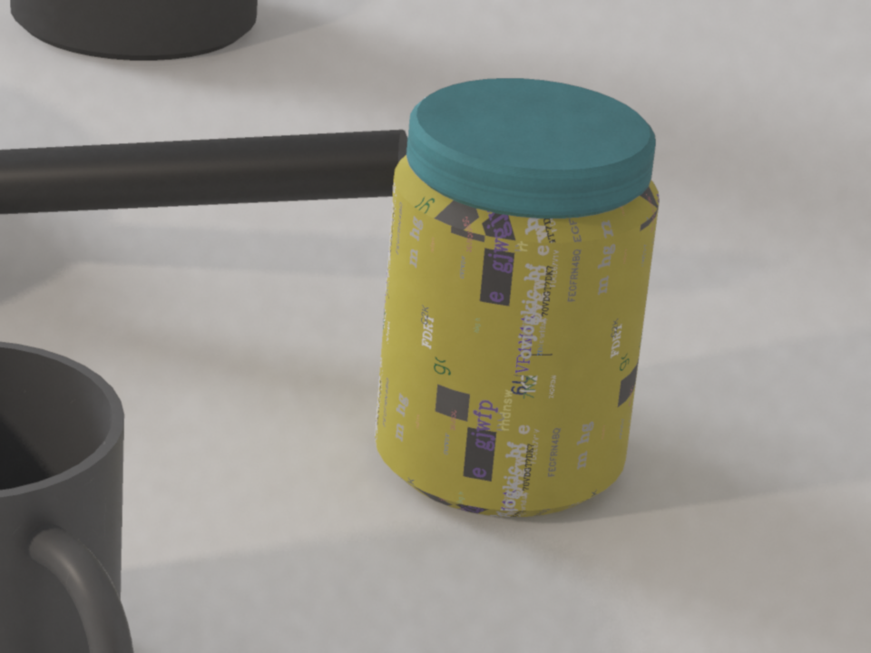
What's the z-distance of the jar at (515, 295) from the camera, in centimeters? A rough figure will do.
The depth at the jar at (515, 295) is 69 centimetres.
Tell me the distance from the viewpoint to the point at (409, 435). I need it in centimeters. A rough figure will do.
The depth of the point at (409, 435) is 73 centimetres.
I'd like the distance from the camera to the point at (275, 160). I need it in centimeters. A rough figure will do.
The depth at the point at (275, 160) is 80 centimetres.
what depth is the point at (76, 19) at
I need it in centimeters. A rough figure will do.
The camera's distance to the point at (76, 19) comes out to 103 centimetres.
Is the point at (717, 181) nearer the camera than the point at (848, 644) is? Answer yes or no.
No
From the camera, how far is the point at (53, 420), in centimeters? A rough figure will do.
The point at (53, 420) lies at roughly 64 centimetres from the camera.
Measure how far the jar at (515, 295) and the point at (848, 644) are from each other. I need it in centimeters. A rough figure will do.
The straight-line distance between the jar at (515, 295) and the point at (848, 644) is 13 centimetres.
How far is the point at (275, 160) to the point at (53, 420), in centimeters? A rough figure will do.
The straight-line distance between the point at (275, 160) and the point at (53, 420) is 18 centimetres.
